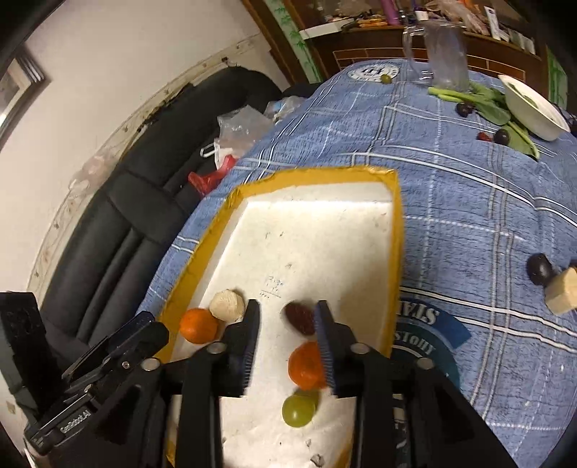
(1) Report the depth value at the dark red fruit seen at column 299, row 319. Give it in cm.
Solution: The depth is 17.4 cm.
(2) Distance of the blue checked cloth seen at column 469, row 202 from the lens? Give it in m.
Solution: 0.152 m.
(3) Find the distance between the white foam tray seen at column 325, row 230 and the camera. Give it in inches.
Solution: Looks like 8.3 in.
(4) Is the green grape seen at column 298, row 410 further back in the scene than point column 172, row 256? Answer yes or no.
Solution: no
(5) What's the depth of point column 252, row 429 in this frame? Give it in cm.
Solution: It's 13.5 cm away.
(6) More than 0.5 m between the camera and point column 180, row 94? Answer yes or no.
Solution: yes
